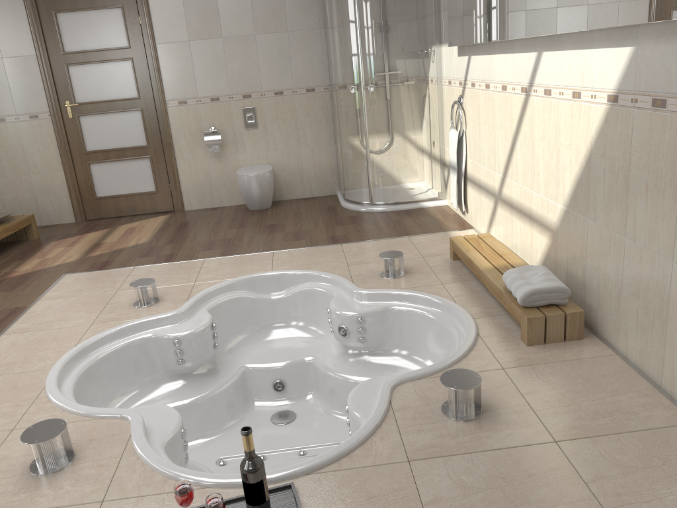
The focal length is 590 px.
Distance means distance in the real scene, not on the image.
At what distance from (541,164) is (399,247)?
51.3 inches

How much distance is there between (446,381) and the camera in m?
2.14

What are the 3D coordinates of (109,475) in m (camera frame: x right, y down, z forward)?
(-0.78, 0.76, 2.01)

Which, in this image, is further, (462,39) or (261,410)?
(462,39)

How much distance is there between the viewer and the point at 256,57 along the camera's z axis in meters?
5.47

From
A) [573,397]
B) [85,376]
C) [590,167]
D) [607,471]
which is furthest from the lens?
[85,376]

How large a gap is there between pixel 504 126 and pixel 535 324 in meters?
1.45

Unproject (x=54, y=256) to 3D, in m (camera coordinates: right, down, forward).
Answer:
(-2.26, 0.02, 4.67)

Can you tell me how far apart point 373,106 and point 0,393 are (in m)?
3.43

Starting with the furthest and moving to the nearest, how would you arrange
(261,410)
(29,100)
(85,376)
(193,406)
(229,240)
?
(29,100)
(229,240)
(261,410)
(193,406)
(85,376)

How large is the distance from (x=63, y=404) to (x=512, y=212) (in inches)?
103

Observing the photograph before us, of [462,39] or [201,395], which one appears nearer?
[201,395]

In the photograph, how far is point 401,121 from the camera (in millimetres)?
4900

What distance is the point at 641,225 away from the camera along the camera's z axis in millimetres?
2215

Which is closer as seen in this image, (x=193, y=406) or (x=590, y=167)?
(x=590, y=167)

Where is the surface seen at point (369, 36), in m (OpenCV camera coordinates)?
(0.25, -1.75, 4.70)

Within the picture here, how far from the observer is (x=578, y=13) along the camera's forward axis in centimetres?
235

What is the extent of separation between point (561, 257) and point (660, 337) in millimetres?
823

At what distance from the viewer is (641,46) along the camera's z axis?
82.4 inches

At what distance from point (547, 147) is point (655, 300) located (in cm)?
107

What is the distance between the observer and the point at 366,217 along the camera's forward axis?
4954mm

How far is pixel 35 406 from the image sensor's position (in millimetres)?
2490

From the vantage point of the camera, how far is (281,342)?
3745 millimetres
